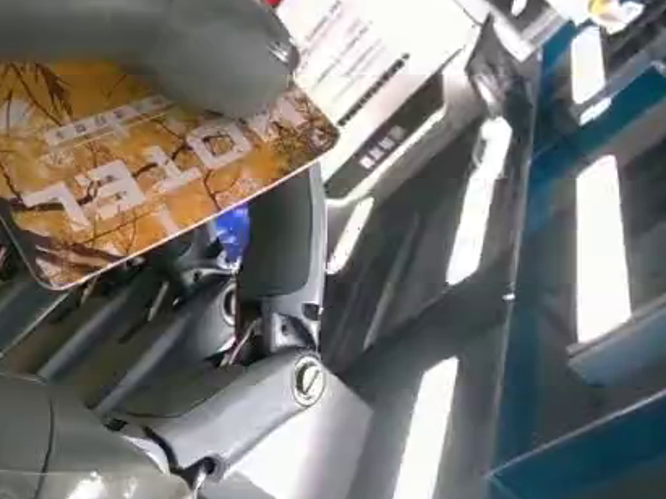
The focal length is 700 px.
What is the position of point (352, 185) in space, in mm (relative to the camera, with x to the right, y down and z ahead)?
(158, -587, 6434)

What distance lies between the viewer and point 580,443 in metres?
2.28

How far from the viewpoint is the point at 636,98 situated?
3726 mm

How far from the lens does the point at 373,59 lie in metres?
6.02

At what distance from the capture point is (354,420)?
367.1cm

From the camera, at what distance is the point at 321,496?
3.28 m

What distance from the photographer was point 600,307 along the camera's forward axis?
105.50 inches

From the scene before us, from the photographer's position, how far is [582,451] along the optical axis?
2288 mm

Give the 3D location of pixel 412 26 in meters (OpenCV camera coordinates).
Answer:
(0.638, -1.840, 5.813)

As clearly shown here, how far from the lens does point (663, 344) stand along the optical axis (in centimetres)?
238.7

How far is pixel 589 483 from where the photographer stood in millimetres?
2334
